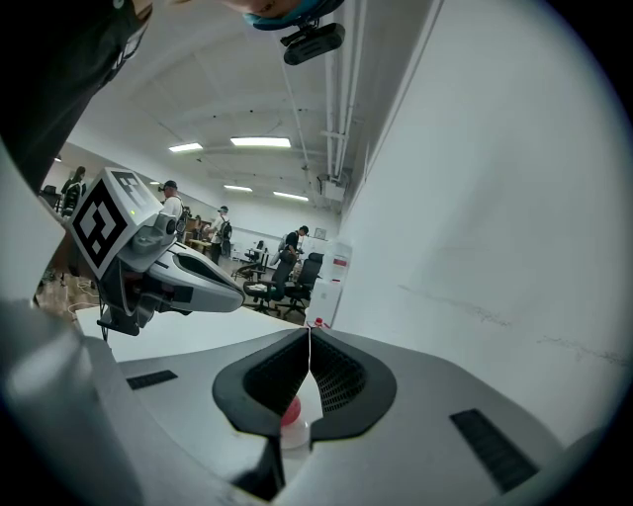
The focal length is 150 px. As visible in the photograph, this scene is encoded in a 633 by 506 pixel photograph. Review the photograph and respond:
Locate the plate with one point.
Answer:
(295, 433)

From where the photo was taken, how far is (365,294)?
808 mm

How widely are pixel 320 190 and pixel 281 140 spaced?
2.029 m

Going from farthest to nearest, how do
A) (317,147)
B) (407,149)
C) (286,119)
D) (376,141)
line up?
1. (317,147)
2. (286,119)
3. (376,141)
4. (407,149)

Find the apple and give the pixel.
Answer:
(291, 410)

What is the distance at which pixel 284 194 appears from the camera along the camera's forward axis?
4.791 metres

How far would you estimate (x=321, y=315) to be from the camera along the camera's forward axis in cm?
152.9

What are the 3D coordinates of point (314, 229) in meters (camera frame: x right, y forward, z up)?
(-0.093, 4.917, 0.750)

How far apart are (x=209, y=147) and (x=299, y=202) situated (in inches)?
132.10

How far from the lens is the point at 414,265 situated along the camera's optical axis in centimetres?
39.8

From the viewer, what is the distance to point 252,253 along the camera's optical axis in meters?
5.014

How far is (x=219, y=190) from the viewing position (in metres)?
4.951

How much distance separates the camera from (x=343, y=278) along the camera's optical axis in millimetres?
1640

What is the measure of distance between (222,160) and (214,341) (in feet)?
18.273

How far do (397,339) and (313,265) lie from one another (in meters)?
2.484

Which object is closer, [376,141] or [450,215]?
[450,215]

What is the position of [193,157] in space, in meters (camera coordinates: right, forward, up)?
(-4.289, 3.747, 3.294)

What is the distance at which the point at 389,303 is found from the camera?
0.493m

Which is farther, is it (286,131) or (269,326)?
(286,131)
